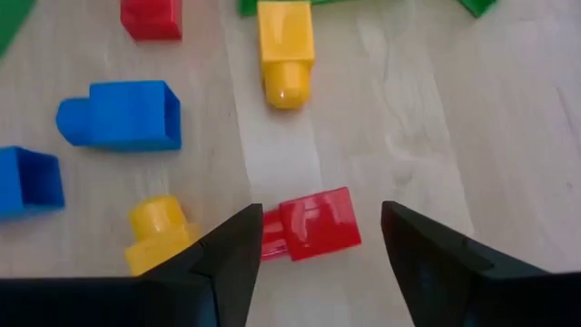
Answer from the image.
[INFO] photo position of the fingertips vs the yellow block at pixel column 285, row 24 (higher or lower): lower
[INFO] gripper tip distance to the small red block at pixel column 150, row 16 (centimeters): 15.0
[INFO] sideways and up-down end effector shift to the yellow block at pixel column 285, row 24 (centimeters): 1.4 left, 7.2 up
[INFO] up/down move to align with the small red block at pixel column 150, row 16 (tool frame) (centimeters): 7.6 up
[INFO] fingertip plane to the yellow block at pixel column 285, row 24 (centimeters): 8.5
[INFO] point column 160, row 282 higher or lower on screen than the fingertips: lower
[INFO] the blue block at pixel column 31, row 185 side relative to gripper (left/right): left
